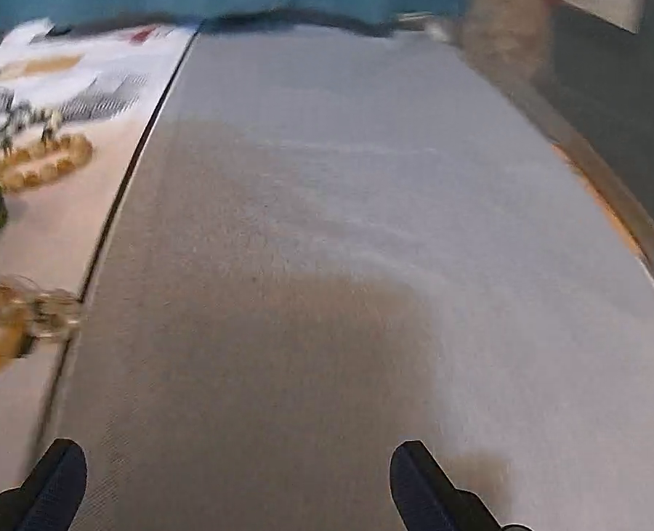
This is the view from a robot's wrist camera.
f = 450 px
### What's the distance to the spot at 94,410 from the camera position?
5.4 inches or so.

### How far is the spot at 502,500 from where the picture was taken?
Approximately 5.5 inches.

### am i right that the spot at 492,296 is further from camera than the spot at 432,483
Yep.

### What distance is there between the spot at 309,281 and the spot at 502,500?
Estimated: 4.8 inches.

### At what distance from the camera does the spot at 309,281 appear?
The spot at 309,281 sits about 7.9 inches away.

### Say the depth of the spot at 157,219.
It's 8.6 inches away.

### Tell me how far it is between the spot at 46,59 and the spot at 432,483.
That's roughly 21.9 inches.

